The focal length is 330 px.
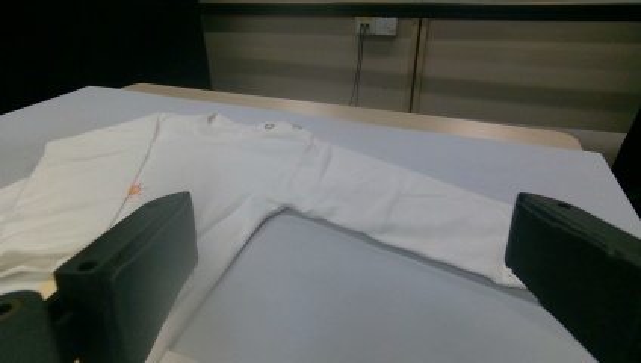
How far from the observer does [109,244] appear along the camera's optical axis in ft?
0.21

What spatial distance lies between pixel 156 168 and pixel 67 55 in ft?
2.49

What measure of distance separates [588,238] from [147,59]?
4.134ft

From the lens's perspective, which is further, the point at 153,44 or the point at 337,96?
the point at 337,96

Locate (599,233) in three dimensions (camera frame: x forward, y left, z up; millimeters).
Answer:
(68, -58, -11)

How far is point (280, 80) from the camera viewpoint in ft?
5.31

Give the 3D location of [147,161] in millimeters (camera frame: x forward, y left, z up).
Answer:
(354, 187, 21)

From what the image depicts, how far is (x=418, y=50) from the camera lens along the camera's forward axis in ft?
4.47

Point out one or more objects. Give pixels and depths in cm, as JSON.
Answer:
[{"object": "stretched sleeve", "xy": [408, 207], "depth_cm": 27.0}]

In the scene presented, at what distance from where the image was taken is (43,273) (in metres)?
0.23

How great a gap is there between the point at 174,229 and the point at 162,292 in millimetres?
15

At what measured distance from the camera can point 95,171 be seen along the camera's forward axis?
1.098 feet

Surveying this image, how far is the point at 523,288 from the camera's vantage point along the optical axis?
200mm

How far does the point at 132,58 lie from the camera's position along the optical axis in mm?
1024

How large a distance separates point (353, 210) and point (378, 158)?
9.9 centimetres

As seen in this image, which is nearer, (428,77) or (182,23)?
(182,23)

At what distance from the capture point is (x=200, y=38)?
51.68 inches

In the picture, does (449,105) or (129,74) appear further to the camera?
(449,105)
